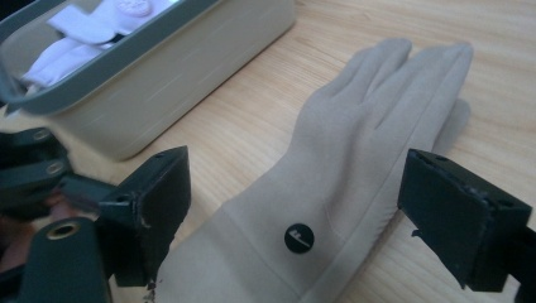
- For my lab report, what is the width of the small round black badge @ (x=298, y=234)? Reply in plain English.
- Maybe 0.6 in.
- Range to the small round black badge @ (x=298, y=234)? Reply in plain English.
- It's about 6.1 in away.
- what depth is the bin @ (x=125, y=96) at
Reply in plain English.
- Roughly 8.1 in.
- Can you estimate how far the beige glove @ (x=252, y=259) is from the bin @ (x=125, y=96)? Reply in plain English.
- About 5.9 in.
